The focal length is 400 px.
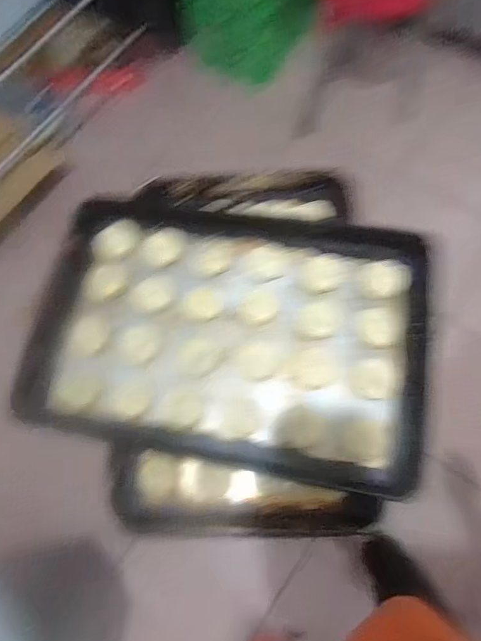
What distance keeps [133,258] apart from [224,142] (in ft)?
4.25

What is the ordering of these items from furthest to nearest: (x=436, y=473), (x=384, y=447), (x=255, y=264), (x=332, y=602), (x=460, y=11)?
(x=460, y=11) > (x=436, y=473) > (x=332, y=602) > (x=255, y=264) > (x=384, y=447)

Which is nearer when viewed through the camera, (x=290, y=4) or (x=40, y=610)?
(x=40, y=610)

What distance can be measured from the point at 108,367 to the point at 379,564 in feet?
2.79

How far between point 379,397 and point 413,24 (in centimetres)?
161.0

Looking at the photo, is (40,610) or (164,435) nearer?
(164,435)

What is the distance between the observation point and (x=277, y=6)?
1572 millimetres

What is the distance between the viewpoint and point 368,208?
174.1 centimetres

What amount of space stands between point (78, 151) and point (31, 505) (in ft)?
4.47

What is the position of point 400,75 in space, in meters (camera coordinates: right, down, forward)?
(0.634, -0.965, 1.642)

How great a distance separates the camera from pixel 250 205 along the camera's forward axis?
78.2 cm

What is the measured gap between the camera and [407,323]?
0.61 m

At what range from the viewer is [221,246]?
27.18 inches

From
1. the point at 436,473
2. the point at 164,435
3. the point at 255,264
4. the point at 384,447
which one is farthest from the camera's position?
the point at 436,473

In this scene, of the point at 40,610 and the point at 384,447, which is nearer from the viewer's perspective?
the point at 384,447

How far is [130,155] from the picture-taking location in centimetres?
174.3

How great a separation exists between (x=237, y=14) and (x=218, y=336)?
4.963 ft

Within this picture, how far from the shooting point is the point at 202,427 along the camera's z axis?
2.017ft

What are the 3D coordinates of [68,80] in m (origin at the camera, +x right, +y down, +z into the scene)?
(-0.678, -0.938, 1.628)

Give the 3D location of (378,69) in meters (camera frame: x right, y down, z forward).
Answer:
(0.553, -0.995, 1.656)

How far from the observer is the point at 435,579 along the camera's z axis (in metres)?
1.22

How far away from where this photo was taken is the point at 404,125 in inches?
67.93

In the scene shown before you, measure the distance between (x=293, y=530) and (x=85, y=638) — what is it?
3.150ft
